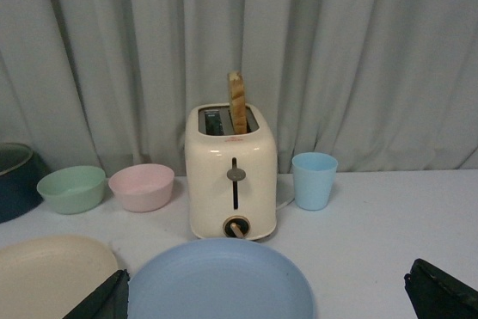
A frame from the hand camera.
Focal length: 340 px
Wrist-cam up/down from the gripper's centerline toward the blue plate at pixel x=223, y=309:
down
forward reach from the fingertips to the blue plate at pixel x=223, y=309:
21.1 centimetres
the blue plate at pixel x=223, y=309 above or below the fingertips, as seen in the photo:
below
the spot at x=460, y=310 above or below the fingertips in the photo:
below
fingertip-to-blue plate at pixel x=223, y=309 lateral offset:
1.3 centimetres to the left
